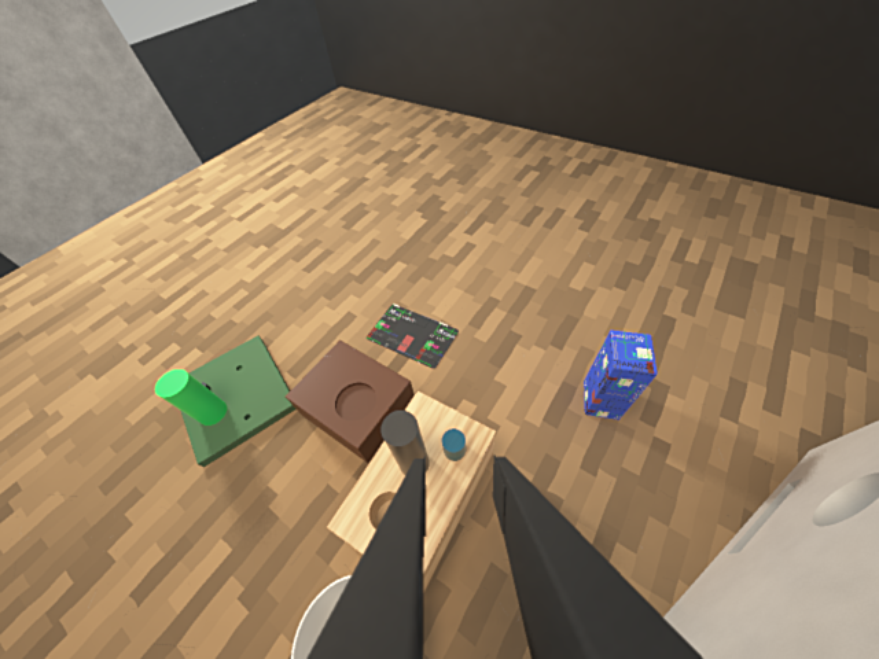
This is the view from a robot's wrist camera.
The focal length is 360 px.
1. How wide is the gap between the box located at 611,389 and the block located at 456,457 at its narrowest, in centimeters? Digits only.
9.0
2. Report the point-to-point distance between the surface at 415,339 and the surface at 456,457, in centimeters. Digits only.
15.9
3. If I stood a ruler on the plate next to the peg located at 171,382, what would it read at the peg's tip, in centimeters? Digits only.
5.9
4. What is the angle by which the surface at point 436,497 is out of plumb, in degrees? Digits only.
90
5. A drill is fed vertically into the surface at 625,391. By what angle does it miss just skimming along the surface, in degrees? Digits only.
0
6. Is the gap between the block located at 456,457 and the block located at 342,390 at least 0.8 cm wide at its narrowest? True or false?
True
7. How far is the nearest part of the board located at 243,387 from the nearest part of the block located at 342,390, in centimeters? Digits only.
0.9
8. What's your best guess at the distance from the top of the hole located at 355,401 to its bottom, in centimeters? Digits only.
0.4
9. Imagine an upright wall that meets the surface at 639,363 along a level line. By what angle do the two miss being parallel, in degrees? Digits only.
89
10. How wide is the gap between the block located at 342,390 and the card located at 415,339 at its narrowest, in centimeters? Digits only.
3.1
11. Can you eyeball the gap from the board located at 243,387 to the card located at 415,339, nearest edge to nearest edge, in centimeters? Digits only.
9.1
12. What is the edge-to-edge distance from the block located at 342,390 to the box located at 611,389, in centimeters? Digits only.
15.2
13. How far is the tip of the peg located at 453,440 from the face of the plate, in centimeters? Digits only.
2.0
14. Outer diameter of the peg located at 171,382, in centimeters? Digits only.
2.5
